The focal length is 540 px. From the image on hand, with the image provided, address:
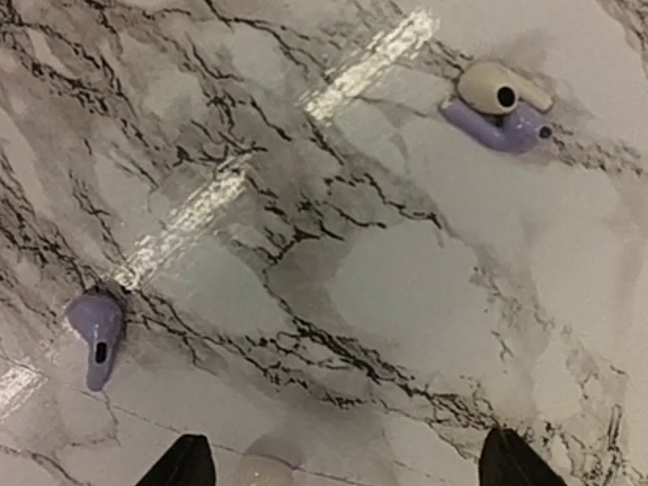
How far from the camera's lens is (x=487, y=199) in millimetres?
160

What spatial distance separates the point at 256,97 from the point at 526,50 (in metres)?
0.084

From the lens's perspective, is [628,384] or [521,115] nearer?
[521,115]

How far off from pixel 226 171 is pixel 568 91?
110mm

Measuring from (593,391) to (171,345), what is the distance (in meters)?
0.148

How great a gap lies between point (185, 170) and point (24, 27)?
70 millimetres

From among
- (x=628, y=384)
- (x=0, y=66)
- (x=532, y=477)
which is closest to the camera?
(x=532, y=477)

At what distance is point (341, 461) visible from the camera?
0.174 metres

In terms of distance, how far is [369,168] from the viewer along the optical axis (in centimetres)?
15.6

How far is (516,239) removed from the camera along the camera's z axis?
0.163 m

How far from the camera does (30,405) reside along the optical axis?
0.163m

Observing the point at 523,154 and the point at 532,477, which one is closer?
the point at 532,477

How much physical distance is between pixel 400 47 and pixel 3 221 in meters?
0.134

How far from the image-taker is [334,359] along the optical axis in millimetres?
166

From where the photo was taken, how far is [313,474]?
17.4cm

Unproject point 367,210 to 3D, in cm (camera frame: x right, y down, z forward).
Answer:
(1.3, -0.9, 15.8)

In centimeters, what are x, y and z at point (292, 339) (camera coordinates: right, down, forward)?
(-1.0, 3.0, 16.4)

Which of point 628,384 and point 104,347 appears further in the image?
point 628,384

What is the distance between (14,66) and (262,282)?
4.03 inches

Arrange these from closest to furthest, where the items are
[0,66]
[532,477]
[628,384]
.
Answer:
1. [532,477]
2. [0,66]
3. [628,384]

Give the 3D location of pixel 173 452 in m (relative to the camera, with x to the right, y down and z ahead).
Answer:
(-0.026, 0.037, 0.088)

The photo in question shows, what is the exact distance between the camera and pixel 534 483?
0.075m

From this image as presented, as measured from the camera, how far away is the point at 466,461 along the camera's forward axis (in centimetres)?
17.8
